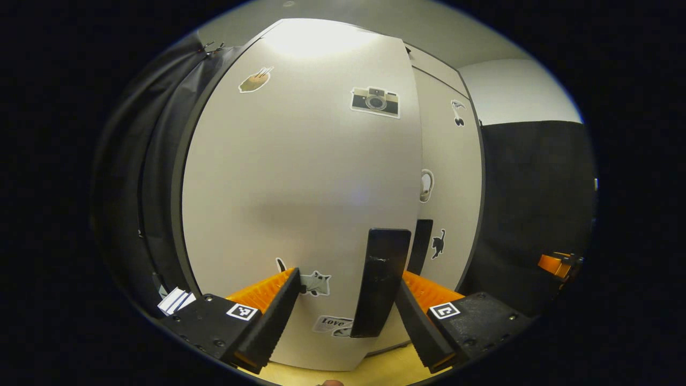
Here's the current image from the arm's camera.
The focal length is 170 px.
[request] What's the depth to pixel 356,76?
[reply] The range from the camera to pixel 356,76 is 13.1 cm.
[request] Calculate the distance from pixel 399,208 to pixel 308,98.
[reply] Between pixel 399,208 and pixel 308,98, the distance is 13.4 cm.
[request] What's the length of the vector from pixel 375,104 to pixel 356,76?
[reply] The real-world distance between pixel 375,104 and pixel 356,76 is approximately 4.6 cm.
